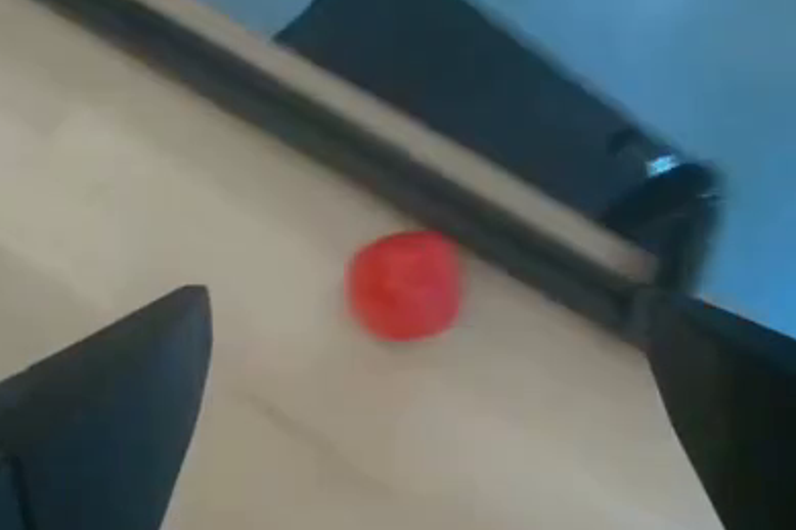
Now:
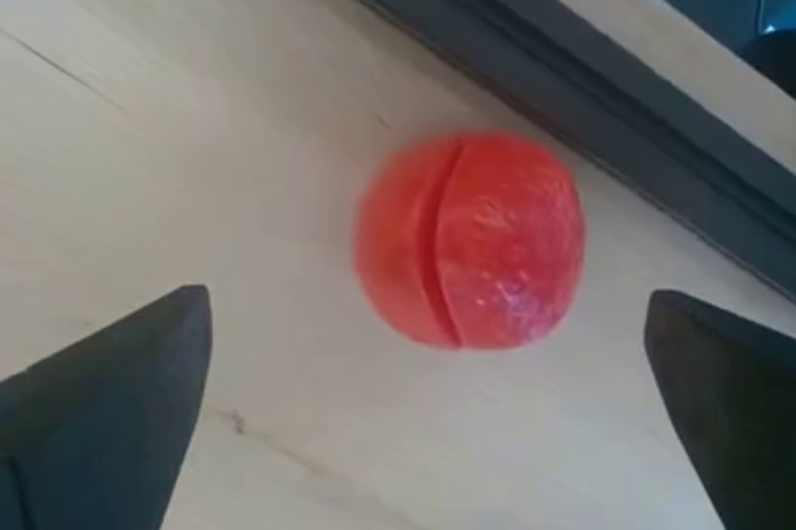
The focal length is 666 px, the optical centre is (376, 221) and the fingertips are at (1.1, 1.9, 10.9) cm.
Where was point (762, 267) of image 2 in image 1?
[568, 297]
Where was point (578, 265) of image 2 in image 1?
[459, 295]
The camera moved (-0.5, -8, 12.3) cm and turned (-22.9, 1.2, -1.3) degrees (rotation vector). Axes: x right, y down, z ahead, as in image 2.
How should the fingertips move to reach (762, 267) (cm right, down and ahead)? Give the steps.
Same point in image 1: (568, 297)
Lens distortion: small
Without the rotation = (568, 297) rotated by (22.9, -1.2, 1.3) degrees = (560, 30)
Shift in y = 30 - 267 = -237 px
Pixels from centre = 30 - 221 = -191 px
Depth = (focal length · move down - pixels from centre · move ahead) / shift = (666 · (-8) - (-191) · 12.3) / (-237) = (-5328 - (-2349.3)) / (-237) = -2978.7 / (-237) = 12.6 cm
Right of the camera = (x - centre x) · depth / focal length = (762 - 376) · 12.6 / 666 = 7.3 cm
Down from the camera = (y - centre y) · depth / focal length = (267 - 221) · 12.6 / 666 = 0.9 cm
Offset = (right, down, depth) - fingertips = (7.3, 0.9, 12.6) - (1.1, 1.9, 10.9) = (6.2, -1.0, 1.7) cm
Between the fingers? no
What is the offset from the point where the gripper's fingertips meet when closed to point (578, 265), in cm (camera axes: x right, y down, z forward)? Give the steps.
Same point in image 1: (459, 295)
Lens distortion: small
Without the rotation = (459, 295) rotated by (22.9, -1.2, 1.3) degrees = (449, 25)
Shift in y = 25 - 265 = -240 px
Pixels from centre = 25 - 221 = -196 px
Depth = (focal length · move down - pixels from centre · move ahead) / shift = (666 · (-8) - (-196) · 12.3) / (-240) = (-5328 - (-2410.8)) / (-240) = -2917.2 / (-240) = 12.2 cm
Right of the camera = (x - centre x) · depth / focal length = (578 - 376) · 12.2 / 666 = 3.7 cm
Down from the camera = (y - centre y) · depth / focal length = (265 - 221) · 12.2 / 666 = 0.8 cm
Offset = (right, down, depth) - fingertips = (3.7, 0.8, 12.2) - (1.1, 1.9, 10.9) = (2.6, -1.1, 1.3) cm
Between the fingers? no
